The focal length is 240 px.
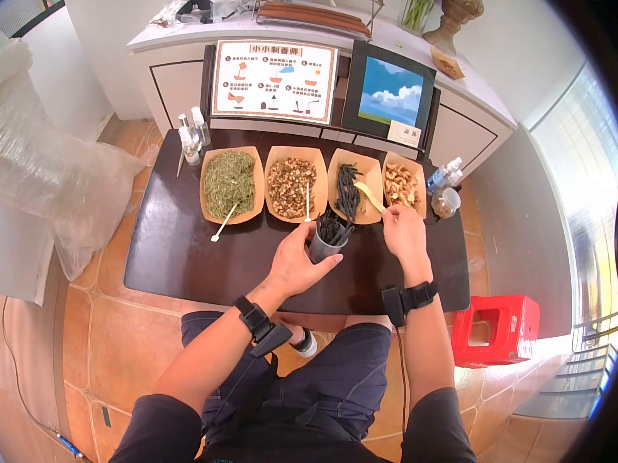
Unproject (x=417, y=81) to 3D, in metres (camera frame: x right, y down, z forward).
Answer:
(0.305, -0.395, 0.488)

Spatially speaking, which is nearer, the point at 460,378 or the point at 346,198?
the point at 346,198

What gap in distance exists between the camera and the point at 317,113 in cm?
53.7

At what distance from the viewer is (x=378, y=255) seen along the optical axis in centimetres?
51.3

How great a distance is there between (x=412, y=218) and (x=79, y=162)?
108.2 cm

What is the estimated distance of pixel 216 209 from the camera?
1.333 feet

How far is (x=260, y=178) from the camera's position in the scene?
44.8 centimetres

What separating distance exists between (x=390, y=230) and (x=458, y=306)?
28.8cm

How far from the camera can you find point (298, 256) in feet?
1.196

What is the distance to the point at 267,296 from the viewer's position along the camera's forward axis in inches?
13.91

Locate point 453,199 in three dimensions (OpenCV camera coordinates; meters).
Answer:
(0.349, -0.078, 0.485)

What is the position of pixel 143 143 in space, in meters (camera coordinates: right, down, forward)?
(-0.909, -0.516, 1.028)

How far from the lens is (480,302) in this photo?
0.898 m

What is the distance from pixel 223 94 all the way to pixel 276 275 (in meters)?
0.446

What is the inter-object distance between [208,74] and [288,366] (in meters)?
0.975

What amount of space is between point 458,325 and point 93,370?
1.785 meters

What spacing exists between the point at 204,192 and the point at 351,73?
44.4 cm

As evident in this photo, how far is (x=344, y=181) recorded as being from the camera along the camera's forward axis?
0.499m

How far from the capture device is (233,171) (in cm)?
42.4
